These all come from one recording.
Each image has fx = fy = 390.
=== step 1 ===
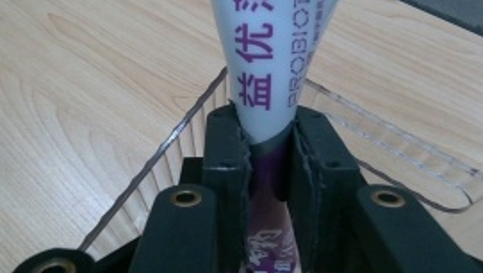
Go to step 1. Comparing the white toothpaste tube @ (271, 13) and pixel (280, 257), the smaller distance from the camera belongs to the white toothpaste tube @ (271, 13).
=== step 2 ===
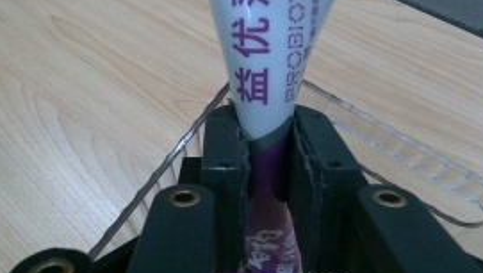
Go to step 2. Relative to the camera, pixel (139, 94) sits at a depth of 25 centimeters.
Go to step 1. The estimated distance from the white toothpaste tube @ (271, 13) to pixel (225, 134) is 3 centimeters.
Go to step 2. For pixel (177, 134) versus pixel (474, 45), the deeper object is pixel (474, 45).
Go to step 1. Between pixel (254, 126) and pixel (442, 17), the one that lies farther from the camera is pixel (442, 17).
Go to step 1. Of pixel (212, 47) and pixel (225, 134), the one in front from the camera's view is pixel (225, 134).
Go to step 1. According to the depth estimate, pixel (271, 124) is 9 centimeters from the camera.
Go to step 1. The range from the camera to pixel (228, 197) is 8 centimeters.
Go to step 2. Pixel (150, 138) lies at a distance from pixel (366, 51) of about 17 centimeters.
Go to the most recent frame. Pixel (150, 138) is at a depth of 23 centimeters.
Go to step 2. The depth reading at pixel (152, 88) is 25 centimeters.
